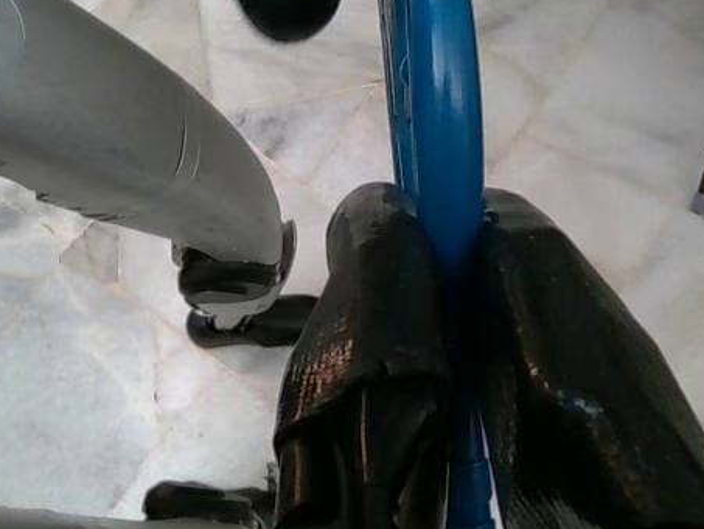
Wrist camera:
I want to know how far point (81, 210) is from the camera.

33.5 centimeters

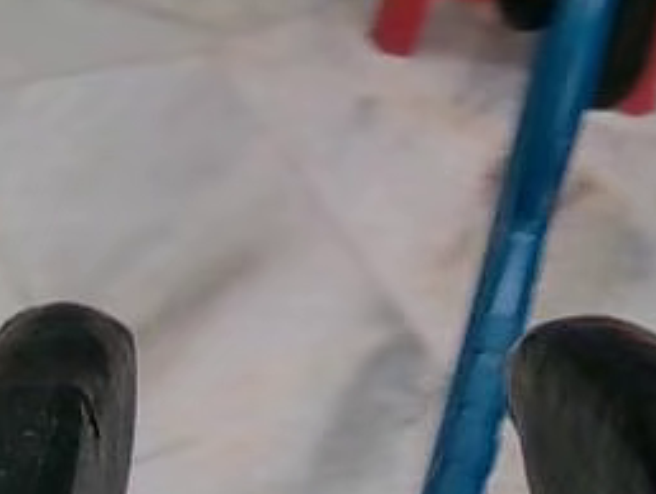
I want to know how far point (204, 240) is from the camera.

104.1 centimeters

